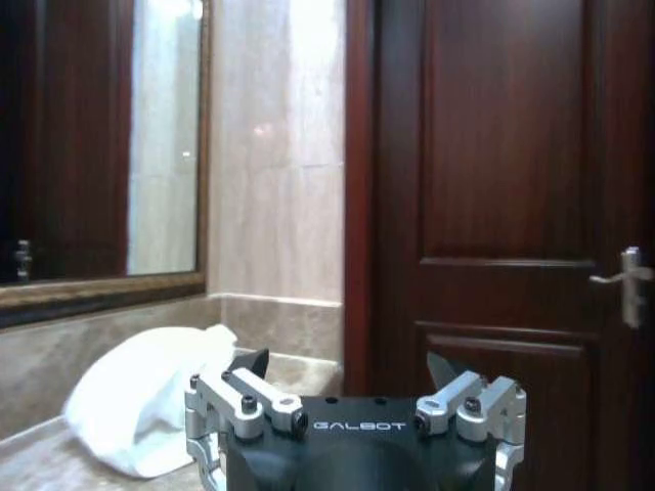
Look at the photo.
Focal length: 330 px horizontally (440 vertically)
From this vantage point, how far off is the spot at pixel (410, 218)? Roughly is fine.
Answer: 96 cm.
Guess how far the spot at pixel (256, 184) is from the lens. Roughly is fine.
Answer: 100 cm.
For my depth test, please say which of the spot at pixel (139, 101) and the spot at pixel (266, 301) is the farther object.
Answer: The spot at pixel (139, 101).
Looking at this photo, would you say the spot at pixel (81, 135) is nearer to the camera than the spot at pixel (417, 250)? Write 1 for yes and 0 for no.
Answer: 0
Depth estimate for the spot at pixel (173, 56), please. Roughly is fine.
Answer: 112 cm.
